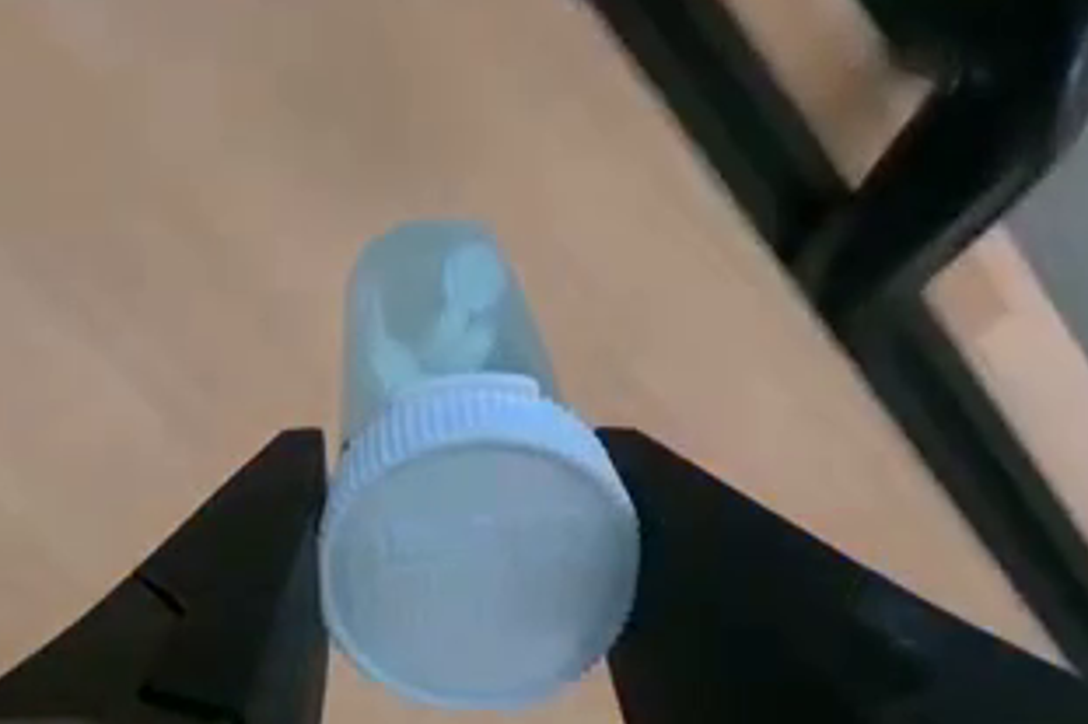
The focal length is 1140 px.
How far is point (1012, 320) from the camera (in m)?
0.236
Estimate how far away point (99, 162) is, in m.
0.159
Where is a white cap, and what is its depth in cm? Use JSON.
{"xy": [481, 529], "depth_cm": 8.7}
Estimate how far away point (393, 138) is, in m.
0.163
